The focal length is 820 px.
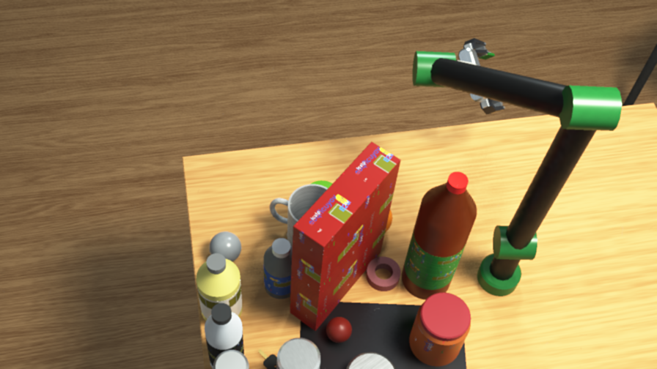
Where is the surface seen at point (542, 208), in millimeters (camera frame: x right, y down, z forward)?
(317, 35, 1218)

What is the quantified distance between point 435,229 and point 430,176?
0.349 m

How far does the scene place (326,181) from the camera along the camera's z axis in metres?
1.546

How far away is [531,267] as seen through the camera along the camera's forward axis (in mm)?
1488

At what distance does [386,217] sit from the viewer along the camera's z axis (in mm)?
1370

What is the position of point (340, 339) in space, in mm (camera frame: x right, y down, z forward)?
(20, 257, 1358)

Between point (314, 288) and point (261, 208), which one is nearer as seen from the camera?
point (314, 288)

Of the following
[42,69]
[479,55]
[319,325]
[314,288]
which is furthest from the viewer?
[42,69]

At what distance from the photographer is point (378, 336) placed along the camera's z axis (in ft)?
4.577

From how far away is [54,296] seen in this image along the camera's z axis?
2222 millimetres

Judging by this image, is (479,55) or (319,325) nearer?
(319,325)

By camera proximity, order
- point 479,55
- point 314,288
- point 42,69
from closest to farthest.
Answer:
1. point 314,288
2. point 479,55
3. point 42,69

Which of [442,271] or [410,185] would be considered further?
[410,185]

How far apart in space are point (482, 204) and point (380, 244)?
0.238 meters

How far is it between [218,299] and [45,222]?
4.032 ft

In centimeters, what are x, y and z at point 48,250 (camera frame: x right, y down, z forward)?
(-78.4, 18.4, 230.0)

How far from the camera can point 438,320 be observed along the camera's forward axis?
4.237 feet

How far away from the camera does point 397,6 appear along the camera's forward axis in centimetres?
292.1

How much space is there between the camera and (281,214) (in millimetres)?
1522

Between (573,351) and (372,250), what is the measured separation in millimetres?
381

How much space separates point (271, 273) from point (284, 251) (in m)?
0.054

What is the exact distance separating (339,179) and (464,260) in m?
0.383

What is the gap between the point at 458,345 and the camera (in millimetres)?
1307
